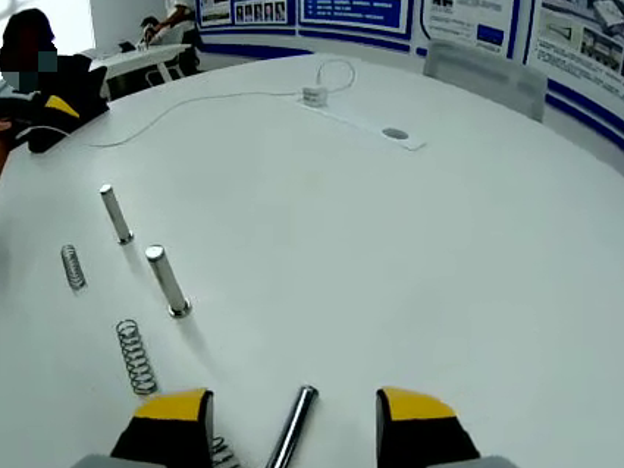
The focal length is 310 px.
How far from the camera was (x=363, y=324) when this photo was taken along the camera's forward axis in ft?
0.65

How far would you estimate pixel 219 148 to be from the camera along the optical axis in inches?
15.40

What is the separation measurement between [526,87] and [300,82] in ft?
2.39

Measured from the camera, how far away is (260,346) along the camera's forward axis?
7.16 inches

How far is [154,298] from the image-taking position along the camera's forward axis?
20.5 cm

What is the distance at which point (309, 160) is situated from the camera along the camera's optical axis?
0.36 meters

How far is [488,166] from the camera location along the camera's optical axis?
0.39 metres

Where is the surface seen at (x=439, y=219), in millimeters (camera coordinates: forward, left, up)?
(289, -126, 15)

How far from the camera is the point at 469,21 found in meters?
1.46

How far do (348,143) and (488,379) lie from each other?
33.6 centimetres

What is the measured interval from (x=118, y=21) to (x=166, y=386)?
4.91 m

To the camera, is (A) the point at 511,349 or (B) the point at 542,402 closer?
(B) the point at 542,402

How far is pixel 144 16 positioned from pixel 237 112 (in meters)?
4.56

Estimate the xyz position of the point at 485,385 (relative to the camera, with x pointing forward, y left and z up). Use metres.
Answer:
(0.160, -0.113, -0.095)

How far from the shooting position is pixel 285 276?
0.23 meters

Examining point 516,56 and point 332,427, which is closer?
point 332,427

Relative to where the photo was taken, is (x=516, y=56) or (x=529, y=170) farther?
(x=516, y=56)

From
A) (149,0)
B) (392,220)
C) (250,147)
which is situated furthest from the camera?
(149,0)

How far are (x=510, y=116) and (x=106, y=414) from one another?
0.93m

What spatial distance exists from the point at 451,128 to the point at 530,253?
0.32 m

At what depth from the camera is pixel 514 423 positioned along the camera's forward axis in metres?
0.14

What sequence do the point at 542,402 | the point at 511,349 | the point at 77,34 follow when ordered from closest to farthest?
1. the point at 542,402
2. the point at 511,349
3. the point at 77,34

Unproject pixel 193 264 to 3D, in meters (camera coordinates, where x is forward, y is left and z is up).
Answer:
(0.232, 0.094, -0.024)
